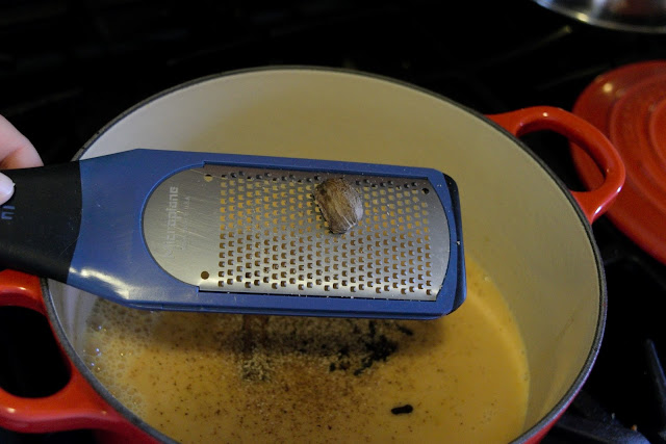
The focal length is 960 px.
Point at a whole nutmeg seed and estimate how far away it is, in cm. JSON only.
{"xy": [339, 204], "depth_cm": 41.8}
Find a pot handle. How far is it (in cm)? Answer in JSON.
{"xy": [580, 138], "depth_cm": 46.1}
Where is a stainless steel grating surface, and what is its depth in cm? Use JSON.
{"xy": [298, 234], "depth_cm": 42.4}
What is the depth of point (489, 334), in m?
0.502
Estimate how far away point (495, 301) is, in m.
0.520
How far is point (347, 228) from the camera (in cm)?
42.6
